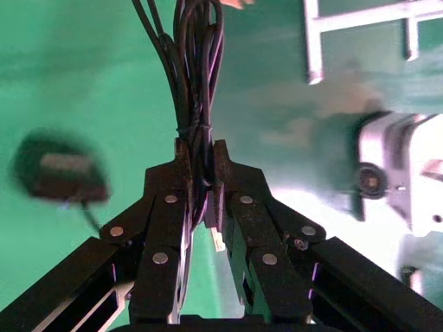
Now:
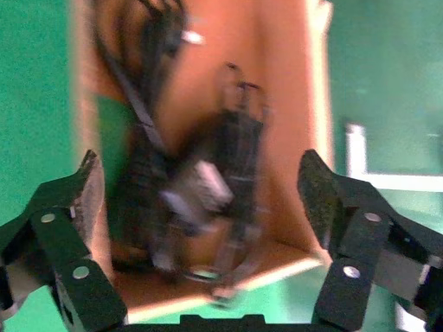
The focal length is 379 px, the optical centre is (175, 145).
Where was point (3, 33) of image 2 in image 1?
out of view
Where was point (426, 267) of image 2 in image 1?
on the gripper
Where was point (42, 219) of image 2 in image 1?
on the gripper
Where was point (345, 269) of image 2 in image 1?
on the gripper
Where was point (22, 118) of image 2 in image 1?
out of view
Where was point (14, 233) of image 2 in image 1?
on the gripper
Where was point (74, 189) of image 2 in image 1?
on the gripper
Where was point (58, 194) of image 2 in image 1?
on the gripper
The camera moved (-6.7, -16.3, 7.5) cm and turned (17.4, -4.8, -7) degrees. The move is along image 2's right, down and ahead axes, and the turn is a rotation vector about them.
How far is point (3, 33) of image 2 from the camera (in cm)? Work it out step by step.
In image 1: out of view, so can't triangulate
Depth ≈ 24.5 cm
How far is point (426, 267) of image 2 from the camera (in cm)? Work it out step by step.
In image 1: it moves with the camera, so can't triangulate
Depth ≈ 9.5 cm
